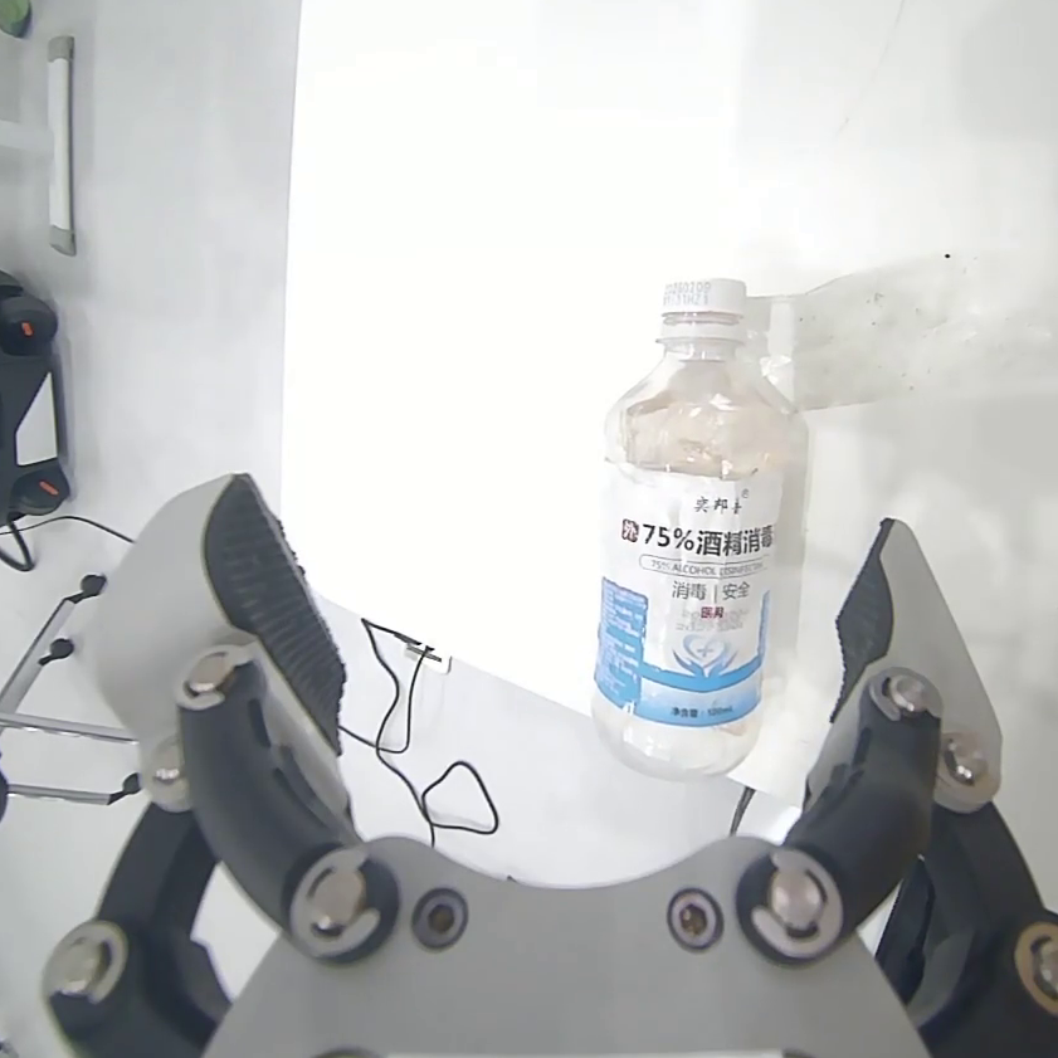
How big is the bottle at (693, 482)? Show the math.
Physical span ≈ 17.6 cm
Endpoints: (658, 775), (718, 279)
Apparent span = √((718 − 658)² + (775 − 279)²) = 500 px
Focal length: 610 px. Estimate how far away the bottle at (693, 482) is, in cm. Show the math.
Distance = focal length × physical span ÷ apparent span = 610 × 17.6 ÷ 500 = 21.5 cm
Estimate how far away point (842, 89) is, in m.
0.21
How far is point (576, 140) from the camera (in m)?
0.25
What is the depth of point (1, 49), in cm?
137.7
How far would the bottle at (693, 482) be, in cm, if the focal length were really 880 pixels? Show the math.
Distance = focal length × physical span ÷ apparent span = 880 × 17.6 ÷ 500 = 31.0 cm
